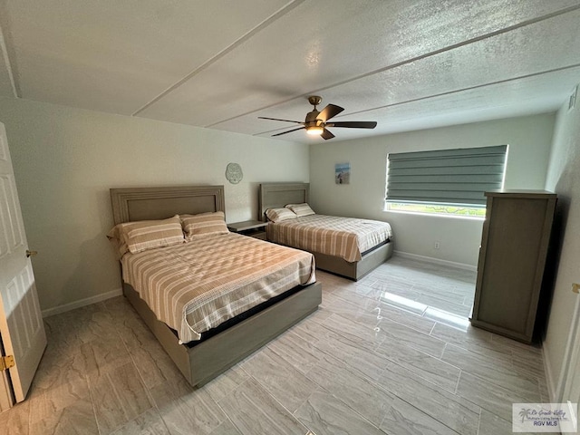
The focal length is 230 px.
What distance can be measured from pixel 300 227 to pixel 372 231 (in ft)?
3.91

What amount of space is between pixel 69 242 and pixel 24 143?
1109mm

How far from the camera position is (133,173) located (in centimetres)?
311

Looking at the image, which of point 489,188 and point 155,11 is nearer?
point 155,11

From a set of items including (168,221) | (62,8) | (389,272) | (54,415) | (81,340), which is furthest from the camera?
(389,272)

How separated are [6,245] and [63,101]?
1620mm

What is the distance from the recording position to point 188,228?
327cm

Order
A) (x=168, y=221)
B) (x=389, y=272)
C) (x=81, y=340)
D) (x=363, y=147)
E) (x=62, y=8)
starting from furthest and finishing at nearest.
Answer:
(x=363, y=147), (x=389, y=272), (x=168, y=221), (x=81, y=340), (x=62, y=8)

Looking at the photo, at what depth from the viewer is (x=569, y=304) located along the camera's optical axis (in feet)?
5.12

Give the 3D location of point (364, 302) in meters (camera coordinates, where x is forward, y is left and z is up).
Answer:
(2.86, -0.92, -1.04)

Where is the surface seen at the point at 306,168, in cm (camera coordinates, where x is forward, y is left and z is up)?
(566, -41, 120)

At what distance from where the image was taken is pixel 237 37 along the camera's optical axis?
1351 millimetres

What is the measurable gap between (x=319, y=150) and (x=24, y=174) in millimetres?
4710

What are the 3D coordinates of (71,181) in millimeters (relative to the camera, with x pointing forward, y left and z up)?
(2674, 2515, 411)

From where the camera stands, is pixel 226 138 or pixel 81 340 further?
pixel 226 138

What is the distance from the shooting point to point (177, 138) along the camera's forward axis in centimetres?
346

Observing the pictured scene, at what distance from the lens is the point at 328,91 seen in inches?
87.3

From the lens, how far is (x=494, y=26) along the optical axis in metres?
1.27

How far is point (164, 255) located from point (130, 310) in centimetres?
88

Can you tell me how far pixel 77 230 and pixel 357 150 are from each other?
15.4 feet

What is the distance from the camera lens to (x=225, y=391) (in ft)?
5.55

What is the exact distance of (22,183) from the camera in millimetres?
2408
